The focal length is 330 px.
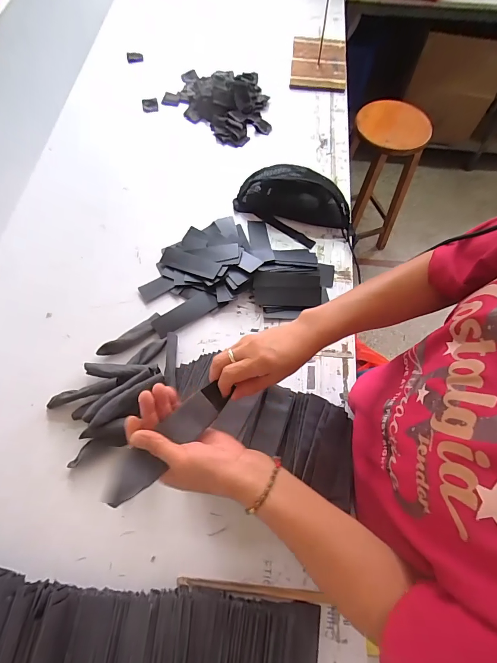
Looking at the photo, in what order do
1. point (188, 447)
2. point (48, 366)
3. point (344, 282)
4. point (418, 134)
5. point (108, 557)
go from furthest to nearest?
point (418, 134)
point (344, 282)
point (48, 366)
point (108, 557)
point (188, 447)

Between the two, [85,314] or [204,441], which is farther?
[85,314]

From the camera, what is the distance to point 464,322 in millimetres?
298

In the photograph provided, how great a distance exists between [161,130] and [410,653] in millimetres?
1272

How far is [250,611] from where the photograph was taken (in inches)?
19.41

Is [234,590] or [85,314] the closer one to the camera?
[234,590]

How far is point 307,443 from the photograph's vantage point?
532mm

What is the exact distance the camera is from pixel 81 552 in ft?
1.84

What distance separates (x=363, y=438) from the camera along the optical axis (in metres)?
0.46

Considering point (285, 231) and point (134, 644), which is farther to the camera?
point (285, 231)

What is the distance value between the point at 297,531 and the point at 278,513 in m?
0.03

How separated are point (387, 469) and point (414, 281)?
23.1 centimetres

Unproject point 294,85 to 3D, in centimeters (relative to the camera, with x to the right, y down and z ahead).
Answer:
(14.9, -79.5, 110.1)

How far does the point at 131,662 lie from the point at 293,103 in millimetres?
1386

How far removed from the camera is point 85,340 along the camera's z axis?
735 millimetres

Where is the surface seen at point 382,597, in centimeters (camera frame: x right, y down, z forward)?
(12.6, 25.0, 30.3)

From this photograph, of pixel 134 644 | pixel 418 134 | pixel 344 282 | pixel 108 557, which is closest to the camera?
pixel 134 644

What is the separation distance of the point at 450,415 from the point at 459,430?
0.055 feet

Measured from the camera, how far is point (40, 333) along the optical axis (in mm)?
745

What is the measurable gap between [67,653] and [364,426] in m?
0.53

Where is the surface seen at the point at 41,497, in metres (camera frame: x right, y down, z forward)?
(-0.369, 0.297, 0.595)

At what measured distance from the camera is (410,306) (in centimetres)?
42.9

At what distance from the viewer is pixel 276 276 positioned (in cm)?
76.7
